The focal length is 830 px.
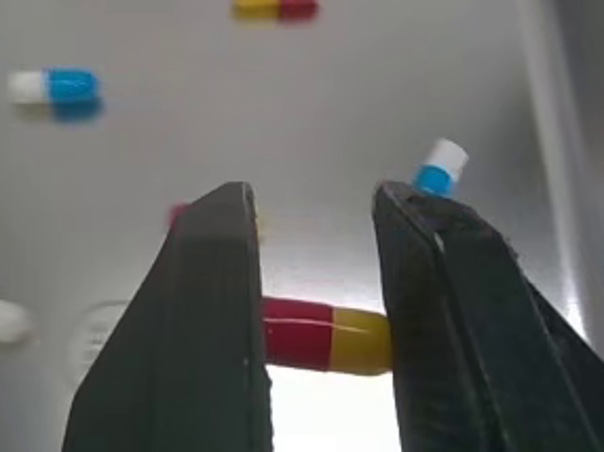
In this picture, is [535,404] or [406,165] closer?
[535,404]

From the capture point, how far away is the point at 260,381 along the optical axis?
0.216 feet

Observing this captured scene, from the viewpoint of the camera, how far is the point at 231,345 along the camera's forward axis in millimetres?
68

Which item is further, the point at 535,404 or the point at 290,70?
the point at 290,70

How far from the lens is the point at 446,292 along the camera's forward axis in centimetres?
7.5

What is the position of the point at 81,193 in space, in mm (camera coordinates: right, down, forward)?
(-48, -7, 178)

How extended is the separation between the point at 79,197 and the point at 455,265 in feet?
0.39

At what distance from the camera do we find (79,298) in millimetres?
165

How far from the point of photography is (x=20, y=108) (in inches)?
7.46

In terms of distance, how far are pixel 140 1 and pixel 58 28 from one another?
0.87 inches

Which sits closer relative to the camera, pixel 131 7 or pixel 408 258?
pixel 408 258

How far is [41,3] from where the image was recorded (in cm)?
20.5

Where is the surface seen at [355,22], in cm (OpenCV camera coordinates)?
(1.3, -5.1, 20.3)

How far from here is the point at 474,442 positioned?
66 millimetres

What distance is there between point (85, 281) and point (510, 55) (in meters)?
0.11

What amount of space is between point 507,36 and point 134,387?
16.0 cm

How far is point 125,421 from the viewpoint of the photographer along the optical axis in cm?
6.5

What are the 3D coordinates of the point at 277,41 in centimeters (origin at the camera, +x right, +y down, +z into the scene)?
(-0.6, -4.5, 20.0)

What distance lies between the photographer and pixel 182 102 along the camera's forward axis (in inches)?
7.51

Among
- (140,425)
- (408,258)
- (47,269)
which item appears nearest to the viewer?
(140,425)

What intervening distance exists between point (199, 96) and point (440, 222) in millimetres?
119

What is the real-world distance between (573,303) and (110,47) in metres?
0.12

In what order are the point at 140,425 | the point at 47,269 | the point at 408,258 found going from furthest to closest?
the point at 47,269 > the point at 408,258 > the point at 140,425
